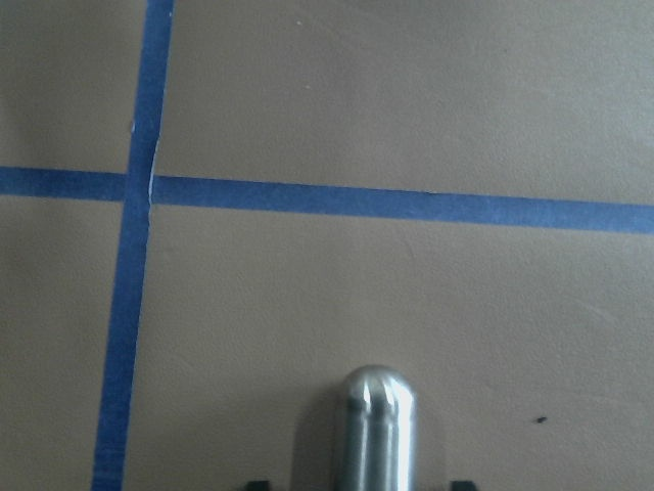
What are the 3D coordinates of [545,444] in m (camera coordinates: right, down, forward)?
(0.069, 0.062, 0.151)

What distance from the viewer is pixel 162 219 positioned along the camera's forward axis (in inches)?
6.30

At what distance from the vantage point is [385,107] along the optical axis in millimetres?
164

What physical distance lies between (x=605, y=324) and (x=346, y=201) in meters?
0.094

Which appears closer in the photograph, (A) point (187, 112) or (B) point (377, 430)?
(B) point (377, 430)

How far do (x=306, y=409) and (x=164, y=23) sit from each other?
0.142m

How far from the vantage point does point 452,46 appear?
16.7cm

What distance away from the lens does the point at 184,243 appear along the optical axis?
0.521 feet

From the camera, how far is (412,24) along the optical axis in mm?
168

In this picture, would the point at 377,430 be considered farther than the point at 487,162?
No

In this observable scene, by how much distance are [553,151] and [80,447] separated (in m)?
0.184

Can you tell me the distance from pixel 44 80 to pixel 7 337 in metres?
0.089

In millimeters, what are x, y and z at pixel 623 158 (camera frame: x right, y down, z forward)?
(101, -31, 162)

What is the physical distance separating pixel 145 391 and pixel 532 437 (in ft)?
0.410

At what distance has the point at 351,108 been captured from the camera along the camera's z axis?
0.164m

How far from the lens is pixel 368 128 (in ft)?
0.537

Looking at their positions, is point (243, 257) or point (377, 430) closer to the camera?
point (377, 430)

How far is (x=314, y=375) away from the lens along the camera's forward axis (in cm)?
15.4

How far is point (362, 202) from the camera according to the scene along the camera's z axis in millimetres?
161

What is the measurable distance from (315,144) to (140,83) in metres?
0.065

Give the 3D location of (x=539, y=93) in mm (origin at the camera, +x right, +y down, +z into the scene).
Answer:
(74, -54, 165)
